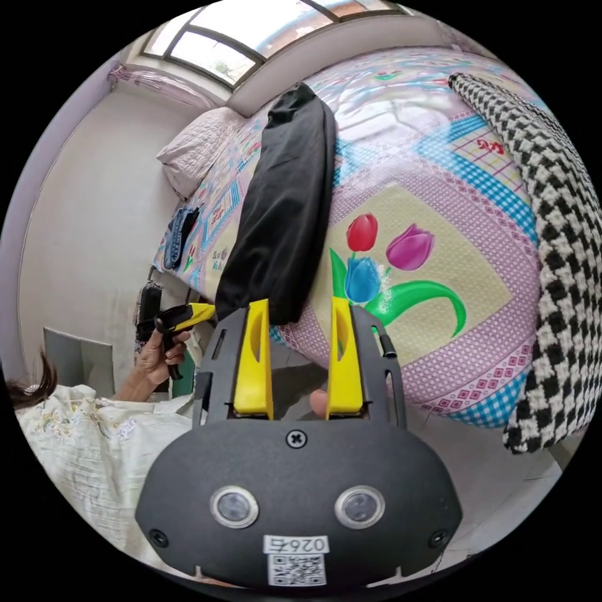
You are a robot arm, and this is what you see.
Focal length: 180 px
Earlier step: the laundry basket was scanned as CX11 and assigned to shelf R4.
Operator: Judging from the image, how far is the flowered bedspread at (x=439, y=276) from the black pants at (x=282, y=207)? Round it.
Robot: Around 0.26 m
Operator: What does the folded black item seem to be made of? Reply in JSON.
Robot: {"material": "fabric"}
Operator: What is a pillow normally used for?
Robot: Resting the head
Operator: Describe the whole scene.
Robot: A black gripper with yellow jaws is held over a bed covered in a bright tulip-patterned sheet. A folded black cloth, a pillow and a black-and-white patterned blanket lie on the bed, beneath a window. A person in a pale top is at the left, holding another black and yellow device.
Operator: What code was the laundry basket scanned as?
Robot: The laundry basket was scanned as CX11.
